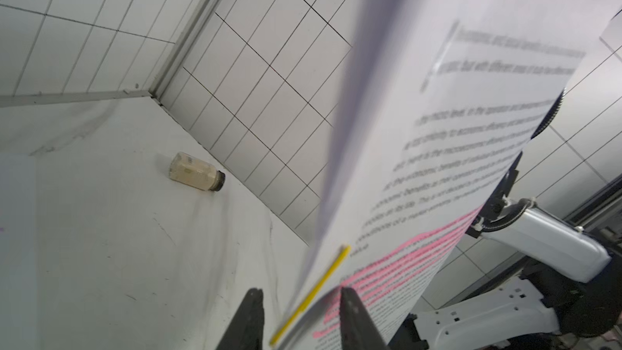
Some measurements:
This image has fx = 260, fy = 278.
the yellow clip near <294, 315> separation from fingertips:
8 millimeters.
